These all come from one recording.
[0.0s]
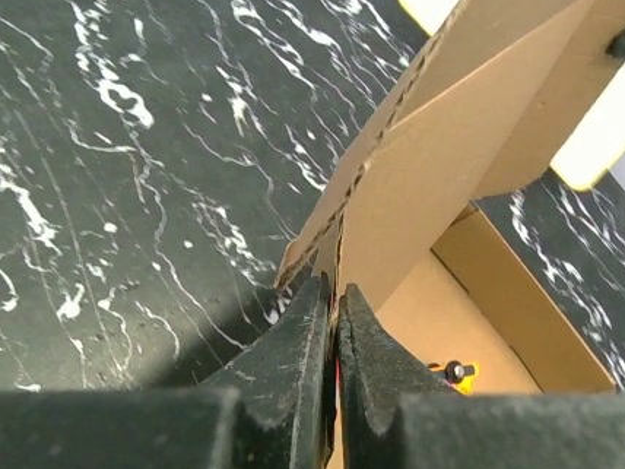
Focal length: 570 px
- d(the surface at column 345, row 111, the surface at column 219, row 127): 0.13 meters
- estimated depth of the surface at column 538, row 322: 0.43 meters
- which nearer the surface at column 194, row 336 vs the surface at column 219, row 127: the surface at column 194, row 336
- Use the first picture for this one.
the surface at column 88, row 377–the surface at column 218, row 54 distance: 0.27 meters
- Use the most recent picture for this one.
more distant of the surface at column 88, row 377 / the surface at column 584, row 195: the surface at column 584, row 195
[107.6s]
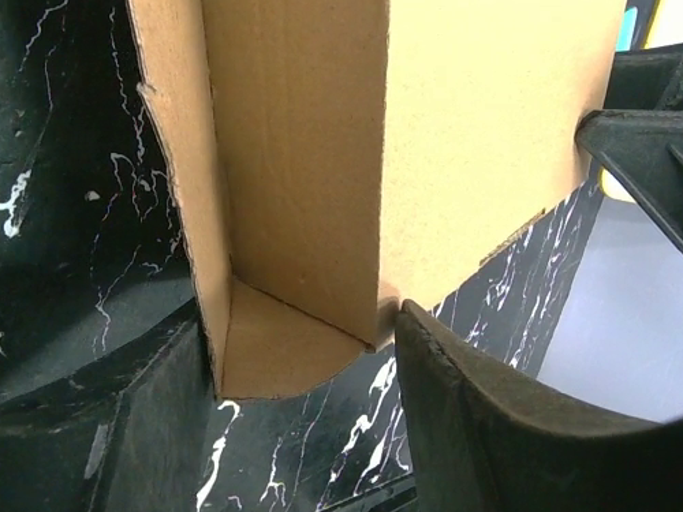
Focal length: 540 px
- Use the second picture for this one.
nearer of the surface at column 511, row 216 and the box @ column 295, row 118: the box @ column 295, row 118
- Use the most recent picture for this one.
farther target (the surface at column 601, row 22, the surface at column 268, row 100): the surface at column 601, row 22
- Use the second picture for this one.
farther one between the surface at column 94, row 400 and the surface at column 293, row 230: the surface at column 293, row 230
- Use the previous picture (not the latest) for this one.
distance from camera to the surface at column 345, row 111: 0.51 meters
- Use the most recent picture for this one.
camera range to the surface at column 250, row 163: 0.15 meters
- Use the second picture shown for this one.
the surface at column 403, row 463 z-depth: 0.37 meters
